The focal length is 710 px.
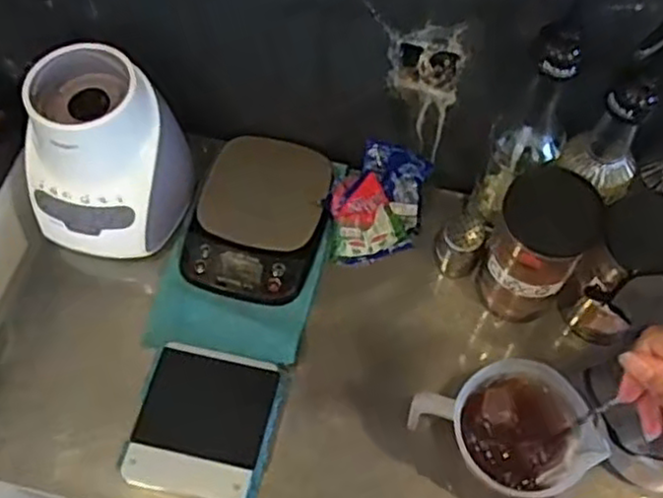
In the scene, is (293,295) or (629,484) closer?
(629,484)

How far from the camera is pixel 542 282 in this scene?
71.8 centimetres

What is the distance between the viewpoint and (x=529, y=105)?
2.243 ft

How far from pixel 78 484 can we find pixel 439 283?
0.455 meters

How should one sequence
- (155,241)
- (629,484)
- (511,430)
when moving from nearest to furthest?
(511,430) < (629,484) < (155,241)

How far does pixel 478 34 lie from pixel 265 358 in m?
0.391

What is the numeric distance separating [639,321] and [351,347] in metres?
0.299

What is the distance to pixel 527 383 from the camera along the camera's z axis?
630 mm

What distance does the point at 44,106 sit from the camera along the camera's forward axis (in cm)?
73.6

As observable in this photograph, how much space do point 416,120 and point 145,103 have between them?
291 millimetres

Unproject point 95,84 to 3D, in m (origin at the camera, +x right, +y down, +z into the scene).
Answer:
(-0.245, -0.171, 0.747)

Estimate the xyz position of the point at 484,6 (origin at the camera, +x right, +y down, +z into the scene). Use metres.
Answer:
(0.136, -0.216, 0.635)

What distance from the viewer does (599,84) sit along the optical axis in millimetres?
645

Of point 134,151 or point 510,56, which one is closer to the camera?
point 510,56

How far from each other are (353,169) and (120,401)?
40.4cm

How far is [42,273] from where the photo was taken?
2.731ft

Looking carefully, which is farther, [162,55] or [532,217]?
[162,55]

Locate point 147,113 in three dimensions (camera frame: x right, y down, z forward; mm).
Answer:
(-195, -143, 762)

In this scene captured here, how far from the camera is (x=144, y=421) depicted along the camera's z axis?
72.8 cm

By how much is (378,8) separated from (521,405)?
38.5 centimetres

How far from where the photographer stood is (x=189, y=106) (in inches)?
35.18

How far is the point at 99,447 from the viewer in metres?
0.818

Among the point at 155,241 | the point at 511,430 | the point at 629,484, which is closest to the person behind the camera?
the point at 511,430
